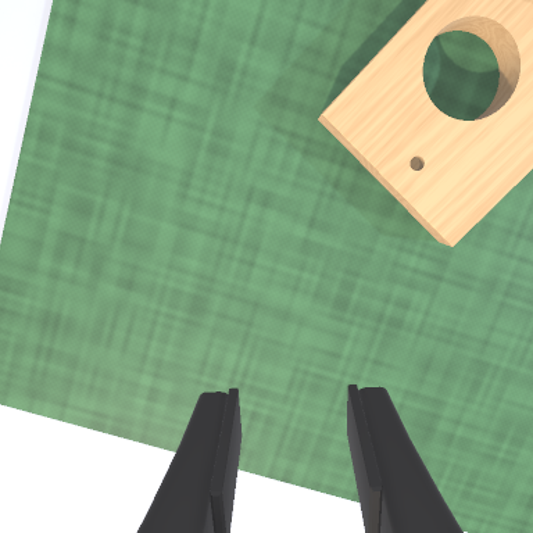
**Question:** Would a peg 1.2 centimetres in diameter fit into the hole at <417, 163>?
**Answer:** No

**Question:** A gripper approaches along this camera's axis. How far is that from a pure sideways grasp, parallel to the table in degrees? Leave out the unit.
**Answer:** 79

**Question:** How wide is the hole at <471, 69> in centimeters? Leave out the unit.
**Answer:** 4.1

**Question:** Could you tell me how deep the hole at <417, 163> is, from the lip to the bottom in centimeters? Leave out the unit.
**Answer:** 0.6

